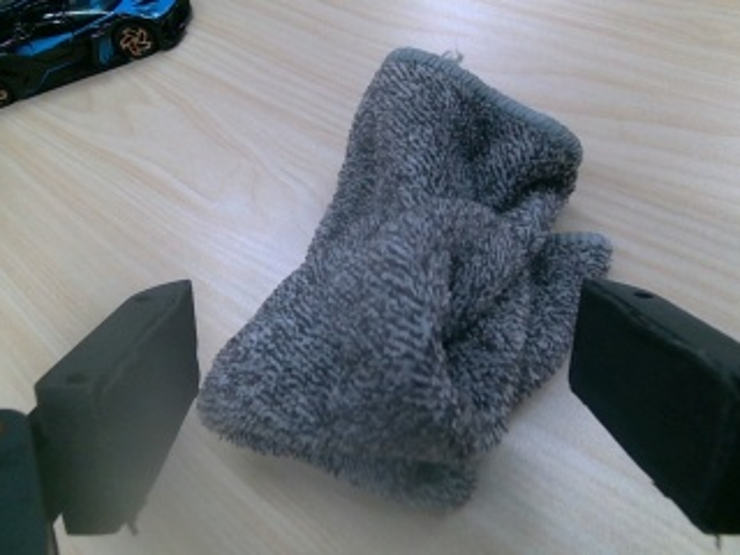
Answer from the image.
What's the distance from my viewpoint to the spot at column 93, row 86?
approximately 278 millimeters
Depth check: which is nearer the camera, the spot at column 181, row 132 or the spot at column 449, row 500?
the spot at column 449, row 500
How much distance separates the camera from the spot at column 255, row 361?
approximately 130 millimeters
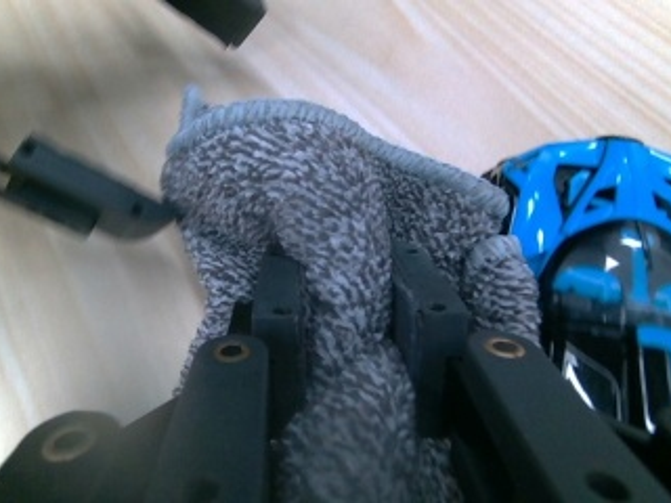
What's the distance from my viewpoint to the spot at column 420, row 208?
approximately 95 millimeters
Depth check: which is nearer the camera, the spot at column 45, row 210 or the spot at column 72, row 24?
the spot at column 45, row 210
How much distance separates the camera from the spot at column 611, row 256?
approximately 107 millimeters
